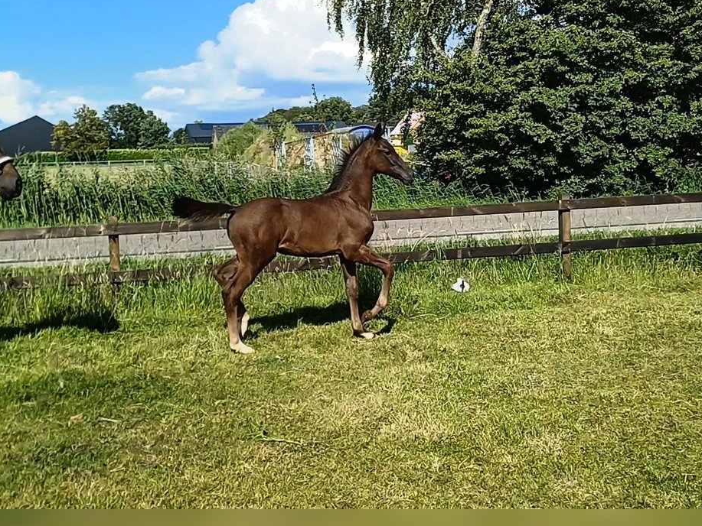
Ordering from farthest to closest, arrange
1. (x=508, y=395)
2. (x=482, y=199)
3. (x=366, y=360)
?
(x=482, y=199)
(x=366, y=360)
(x=508, y=395)

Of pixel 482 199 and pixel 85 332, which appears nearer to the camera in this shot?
pixel 85 332

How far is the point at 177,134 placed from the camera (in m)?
14.9

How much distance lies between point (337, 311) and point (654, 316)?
9.88ft

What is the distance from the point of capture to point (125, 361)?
5.16 metres

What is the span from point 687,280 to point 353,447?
586 centimetres

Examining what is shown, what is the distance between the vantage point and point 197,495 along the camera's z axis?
10.1ft

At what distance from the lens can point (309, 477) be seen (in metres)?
3.26

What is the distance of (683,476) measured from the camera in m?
3.28

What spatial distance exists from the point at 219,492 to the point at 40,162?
7034 millimetres

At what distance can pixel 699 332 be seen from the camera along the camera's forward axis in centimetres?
589

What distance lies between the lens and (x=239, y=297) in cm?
546

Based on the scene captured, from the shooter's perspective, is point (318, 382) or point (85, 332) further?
point (85, 332)

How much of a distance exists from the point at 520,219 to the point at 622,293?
5864 millimetres

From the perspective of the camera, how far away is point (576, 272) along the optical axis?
8067mm

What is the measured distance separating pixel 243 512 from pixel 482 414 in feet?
8.74

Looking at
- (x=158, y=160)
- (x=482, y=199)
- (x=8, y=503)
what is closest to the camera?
(x=8, y=503)

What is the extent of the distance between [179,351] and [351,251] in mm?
1677

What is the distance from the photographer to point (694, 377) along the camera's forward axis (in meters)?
4.78

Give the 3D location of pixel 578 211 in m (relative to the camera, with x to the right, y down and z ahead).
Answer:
(4.31, -0.99, 12.89)

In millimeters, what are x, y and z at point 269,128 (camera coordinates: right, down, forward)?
(-2198, -3604, 17784)

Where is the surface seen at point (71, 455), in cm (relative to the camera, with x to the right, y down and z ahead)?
(-147, 101, 349)

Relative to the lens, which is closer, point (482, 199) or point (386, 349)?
point (386, 349)
